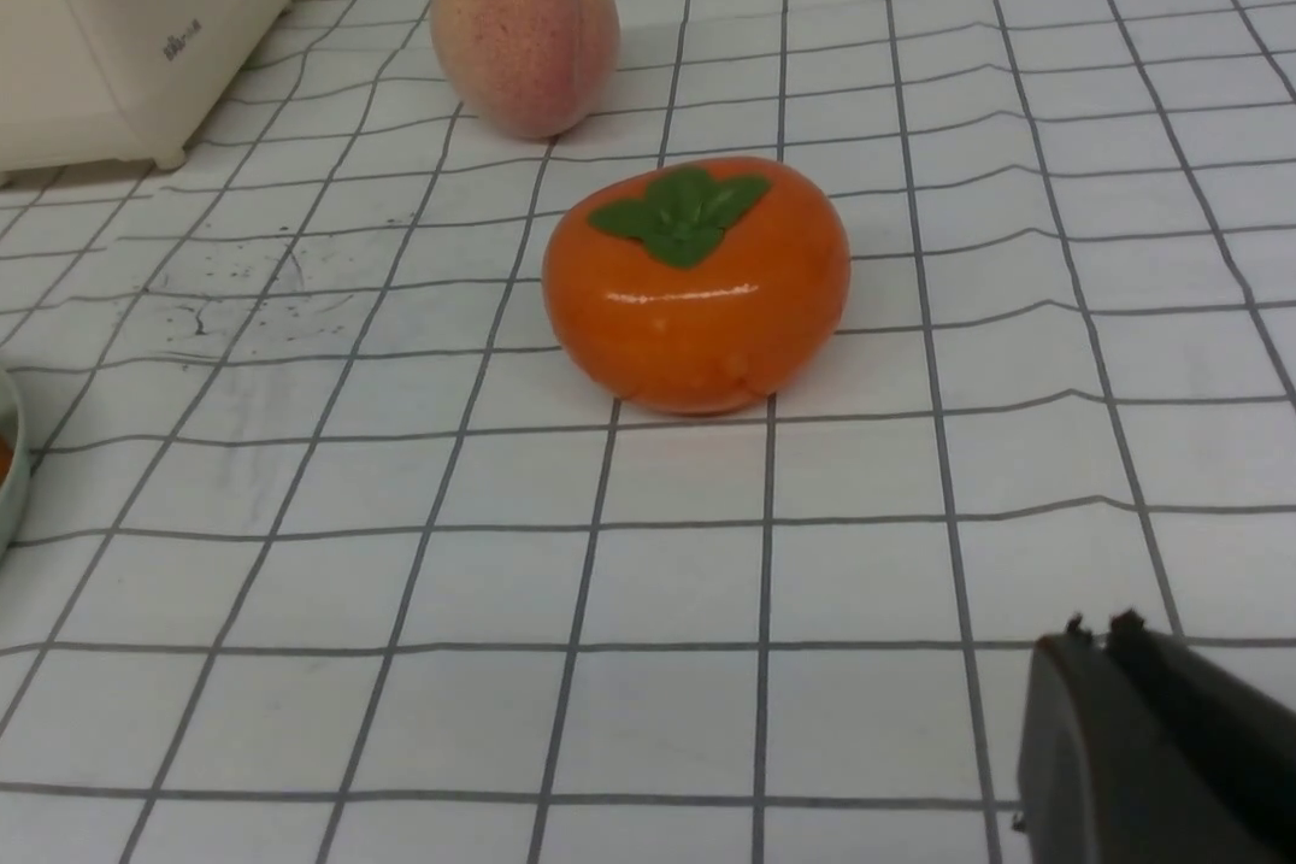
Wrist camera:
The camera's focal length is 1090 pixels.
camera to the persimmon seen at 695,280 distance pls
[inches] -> 11.2 in
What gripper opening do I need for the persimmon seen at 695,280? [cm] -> 8.4 cm
